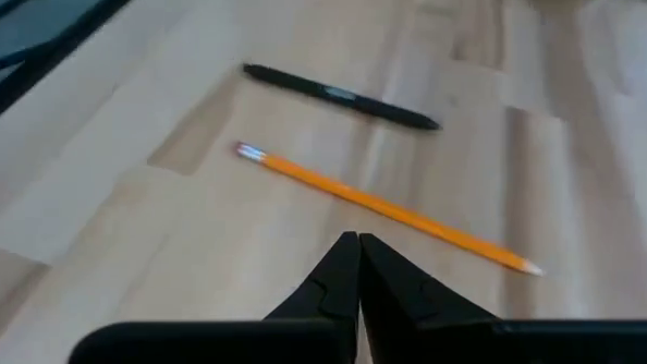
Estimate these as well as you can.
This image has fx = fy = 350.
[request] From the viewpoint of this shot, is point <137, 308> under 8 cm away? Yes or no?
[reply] No
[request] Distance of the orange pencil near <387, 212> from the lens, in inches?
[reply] 8.0
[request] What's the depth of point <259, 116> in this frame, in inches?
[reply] 9.4
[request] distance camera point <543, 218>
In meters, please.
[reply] 0.209
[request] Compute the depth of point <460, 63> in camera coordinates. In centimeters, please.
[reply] 28.6
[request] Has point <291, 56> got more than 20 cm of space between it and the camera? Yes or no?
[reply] Yes
